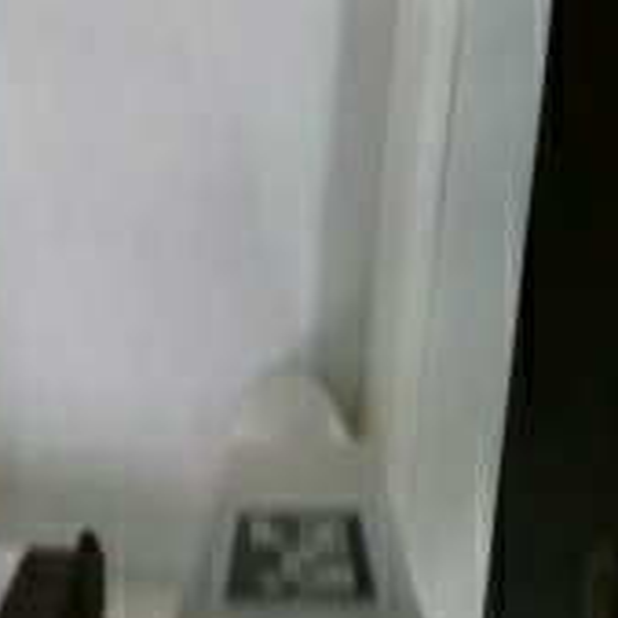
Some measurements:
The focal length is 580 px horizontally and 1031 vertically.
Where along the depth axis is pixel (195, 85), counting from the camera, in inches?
Looks like 5.6 inches.
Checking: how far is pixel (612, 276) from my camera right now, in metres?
It's 0.170 metres away.
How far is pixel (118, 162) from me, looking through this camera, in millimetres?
Around 140 millimetres.
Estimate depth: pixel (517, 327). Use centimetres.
Roughly 16.6 centimetres.
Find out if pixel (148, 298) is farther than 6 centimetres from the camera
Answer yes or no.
Yes
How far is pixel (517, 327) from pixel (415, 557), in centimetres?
Just about 5.5 centimetres.
